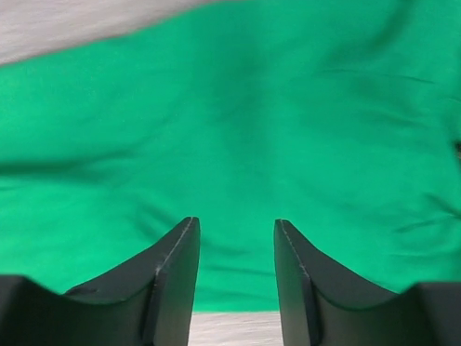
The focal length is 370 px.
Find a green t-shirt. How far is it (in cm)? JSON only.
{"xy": [315, 106], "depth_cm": 21.1}
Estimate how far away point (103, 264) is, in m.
0.284
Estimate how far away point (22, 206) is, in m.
0.274
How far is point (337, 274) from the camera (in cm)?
9.0
